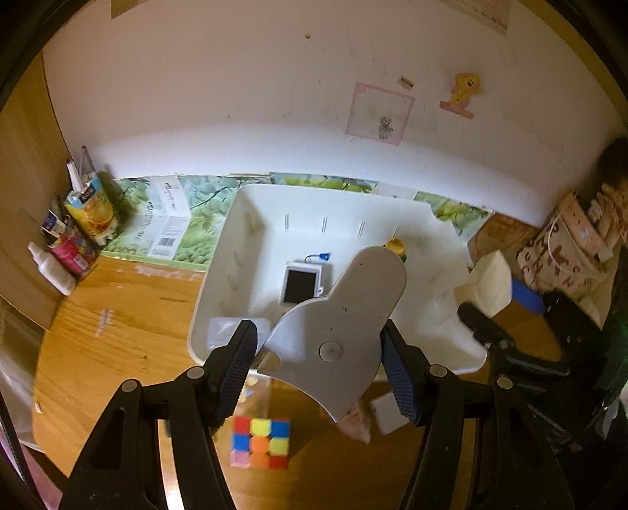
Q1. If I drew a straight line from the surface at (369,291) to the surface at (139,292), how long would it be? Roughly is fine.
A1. 36 centimetres.

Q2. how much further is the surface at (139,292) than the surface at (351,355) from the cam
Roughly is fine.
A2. 20 centimetres.

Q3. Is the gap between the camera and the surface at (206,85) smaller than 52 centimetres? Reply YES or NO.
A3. YES.

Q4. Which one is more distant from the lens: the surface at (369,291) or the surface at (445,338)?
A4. The surface at (445,338).

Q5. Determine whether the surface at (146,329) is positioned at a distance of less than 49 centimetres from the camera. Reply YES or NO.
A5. YES.

